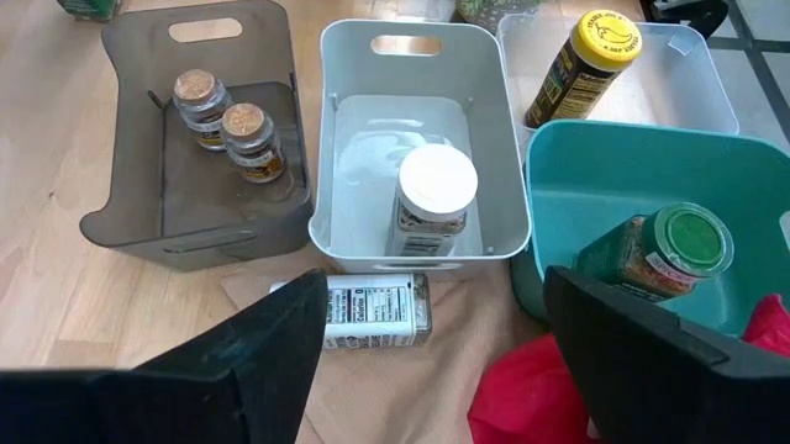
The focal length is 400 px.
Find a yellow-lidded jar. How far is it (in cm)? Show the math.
Position in the image: (580, 68)
Endpoints: (555, 59), (606, 89)
Size in pixels = √((606 - 555)² + (89 - 59)²) = 59 px
True size ≈ 4.6 cm
Distance from the camera = focal length × true size / size in pixels = 400 × 4.6 / 59 = 31.2 cm
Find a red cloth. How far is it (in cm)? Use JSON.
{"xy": [531, 395], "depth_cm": 25.9}
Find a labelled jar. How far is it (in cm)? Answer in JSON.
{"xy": [369, 312], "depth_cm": 26.1}
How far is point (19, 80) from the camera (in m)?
0.37
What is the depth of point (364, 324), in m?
0.26
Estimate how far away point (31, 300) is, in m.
0.29
